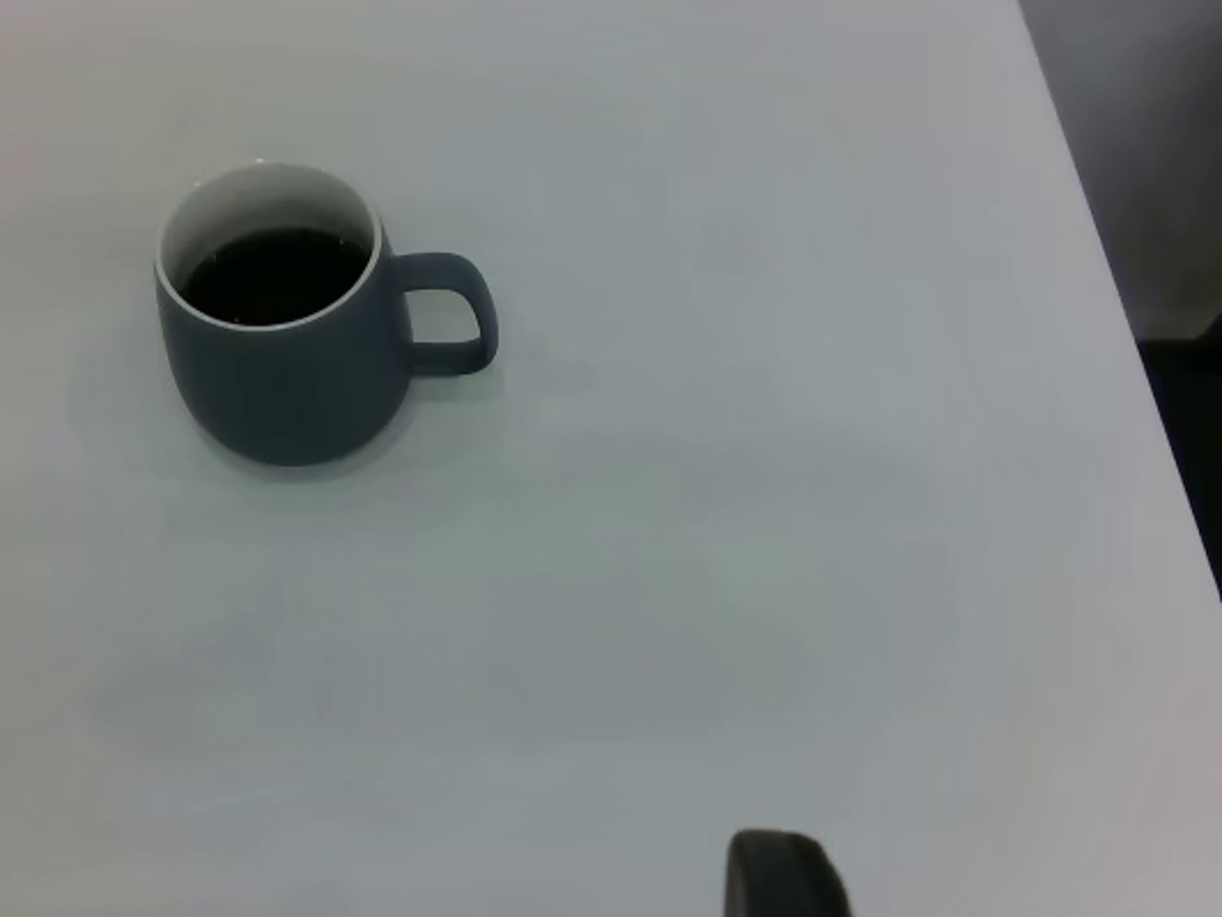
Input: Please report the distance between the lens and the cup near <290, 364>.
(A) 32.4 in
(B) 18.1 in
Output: (B) 18.1 in
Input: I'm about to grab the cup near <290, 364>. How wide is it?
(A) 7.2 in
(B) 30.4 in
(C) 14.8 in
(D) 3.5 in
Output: (D) 3.5 in
